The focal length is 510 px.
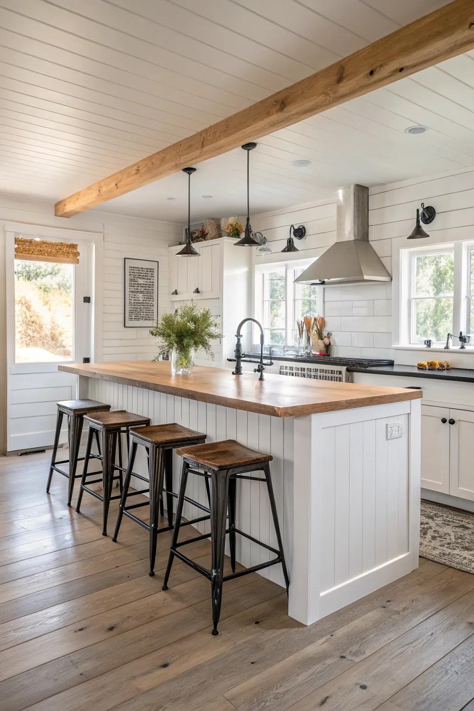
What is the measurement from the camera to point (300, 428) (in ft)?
7.39

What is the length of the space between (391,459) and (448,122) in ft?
7.27

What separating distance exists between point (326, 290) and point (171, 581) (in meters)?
3.47

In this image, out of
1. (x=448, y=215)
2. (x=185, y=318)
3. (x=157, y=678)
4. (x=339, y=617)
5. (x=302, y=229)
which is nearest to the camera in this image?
(x=157, y=678)

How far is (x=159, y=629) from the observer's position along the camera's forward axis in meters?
2.21

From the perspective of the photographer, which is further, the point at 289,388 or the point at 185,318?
the point at 185,318

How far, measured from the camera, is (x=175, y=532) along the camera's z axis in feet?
8.27

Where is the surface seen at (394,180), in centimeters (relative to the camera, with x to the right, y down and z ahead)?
(141, -157, 458)

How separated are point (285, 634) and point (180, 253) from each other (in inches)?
127

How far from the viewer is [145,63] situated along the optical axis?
2.57 metres

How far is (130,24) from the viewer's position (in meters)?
2.24

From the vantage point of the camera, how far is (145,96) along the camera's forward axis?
2930mm

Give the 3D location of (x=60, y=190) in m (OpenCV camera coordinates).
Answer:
(-1.74, -1.63, 5.02)

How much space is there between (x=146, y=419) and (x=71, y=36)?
2266 mm

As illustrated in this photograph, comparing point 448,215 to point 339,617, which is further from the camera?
point 448,215

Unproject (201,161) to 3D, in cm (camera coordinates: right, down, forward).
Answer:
(-25, -140, 367)

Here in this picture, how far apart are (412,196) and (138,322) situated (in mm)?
3454

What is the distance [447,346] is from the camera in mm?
4277

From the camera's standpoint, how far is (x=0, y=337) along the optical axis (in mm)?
5266

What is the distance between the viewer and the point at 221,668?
195cm

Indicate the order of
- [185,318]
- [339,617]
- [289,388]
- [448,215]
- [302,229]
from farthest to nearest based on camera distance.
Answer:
[302,229]
[448,215]
[185,318]
[289,388]
[339,617]

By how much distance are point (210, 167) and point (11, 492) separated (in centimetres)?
309

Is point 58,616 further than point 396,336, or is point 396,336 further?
point 396,336
